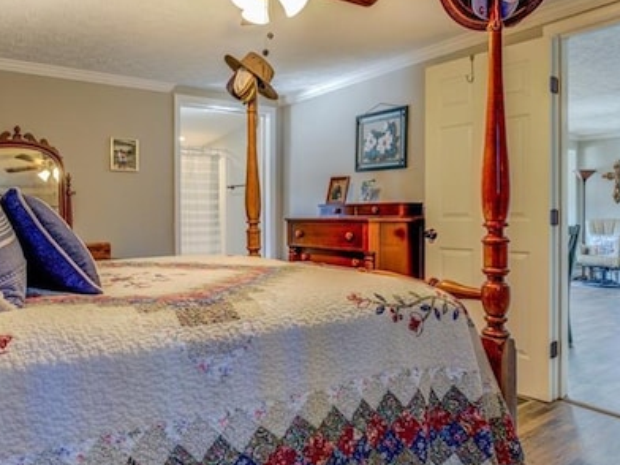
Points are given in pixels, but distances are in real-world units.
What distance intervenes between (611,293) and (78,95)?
705cm

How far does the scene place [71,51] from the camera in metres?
3.65

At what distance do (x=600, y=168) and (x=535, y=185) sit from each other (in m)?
6.64

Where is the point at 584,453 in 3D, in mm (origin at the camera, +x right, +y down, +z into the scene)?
(1218, 982, 2231)

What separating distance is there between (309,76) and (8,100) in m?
2.34

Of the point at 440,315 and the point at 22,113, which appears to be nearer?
the point at 440,315

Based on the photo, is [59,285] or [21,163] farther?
[21,163]

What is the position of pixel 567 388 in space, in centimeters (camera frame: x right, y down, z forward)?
(152, 92, 298)

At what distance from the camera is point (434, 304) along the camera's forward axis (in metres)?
1.42

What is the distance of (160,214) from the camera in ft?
14.9

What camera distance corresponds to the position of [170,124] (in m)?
4.57

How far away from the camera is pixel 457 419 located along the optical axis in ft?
4.55

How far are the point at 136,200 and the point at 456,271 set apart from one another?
2.75m

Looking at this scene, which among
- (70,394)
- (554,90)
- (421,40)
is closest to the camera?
(70,394)

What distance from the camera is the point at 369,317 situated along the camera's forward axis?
1.28m

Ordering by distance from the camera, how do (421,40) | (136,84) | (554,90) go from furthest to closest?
1. (136,84)
2. (421,40)
3. (554,90)

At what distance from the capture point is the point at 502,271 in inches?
60.1

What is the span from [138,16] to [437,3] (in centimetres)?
174

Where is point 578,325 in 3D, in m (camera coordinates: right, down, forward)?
(2.63, 0.91, 4.99)

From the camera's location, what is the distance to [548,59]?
9.38ft

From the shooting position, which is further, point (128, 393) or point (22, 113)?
point (22, 113)

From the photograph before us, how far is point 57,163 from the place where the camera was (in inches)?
159

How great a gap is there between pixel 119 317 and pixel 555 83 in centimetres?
274
